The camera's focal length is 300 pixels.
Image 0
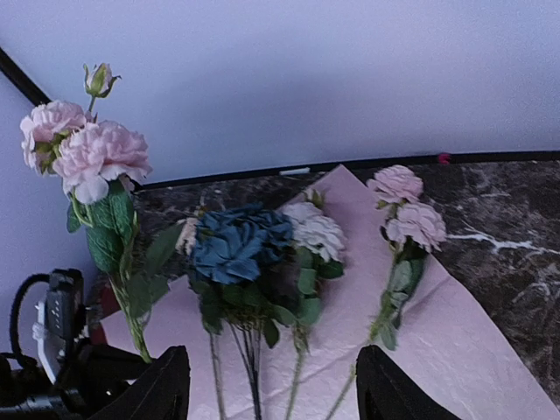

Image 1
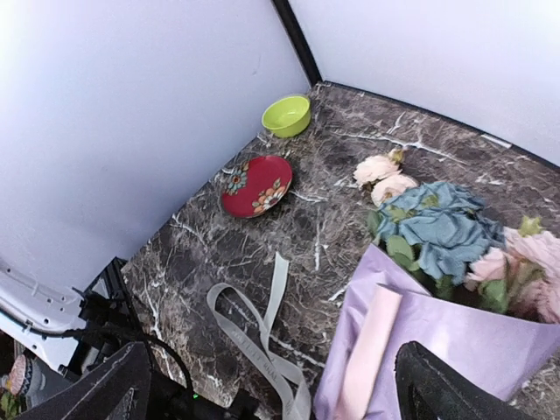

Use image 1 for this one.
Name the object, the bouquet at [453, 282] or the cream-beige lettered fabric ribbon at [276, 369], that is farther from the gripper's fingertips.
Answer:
cream-beige lettered fabric ribbon
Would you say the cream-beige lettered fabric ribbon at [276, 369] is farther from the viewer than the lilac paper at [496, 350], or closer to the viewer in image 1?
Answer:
farther
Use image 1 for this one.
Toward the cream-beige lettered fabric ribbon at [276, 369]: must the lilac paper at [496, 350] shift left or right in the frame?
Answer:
left
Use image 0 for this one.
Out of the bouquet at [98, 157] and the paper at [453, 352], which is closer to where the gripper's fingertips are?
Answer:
bouquet
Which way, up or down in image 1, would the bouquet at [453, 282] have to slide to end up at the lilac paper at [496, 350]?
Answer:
down
